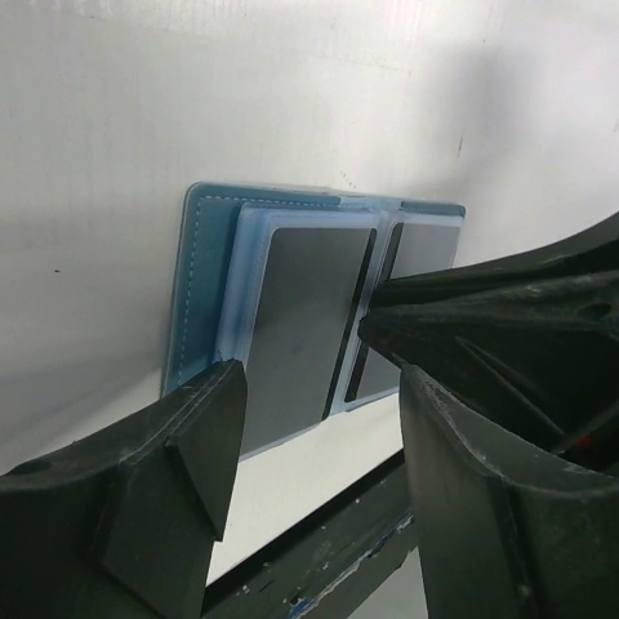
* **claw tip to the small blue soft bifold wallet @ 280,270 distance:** 0.04 metres
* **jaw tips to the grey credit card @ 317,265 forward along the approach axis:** 0.04 metres
